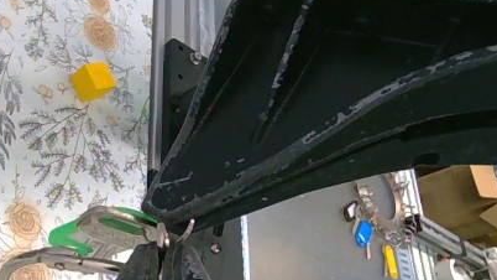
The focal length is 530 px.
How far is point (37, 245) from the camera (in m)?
0.400
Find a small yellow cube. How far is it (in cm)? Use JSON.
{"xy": [94, 78], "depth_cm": 46.5}
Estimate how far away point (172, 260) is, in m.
0.123
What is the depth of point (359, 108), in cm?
13.4
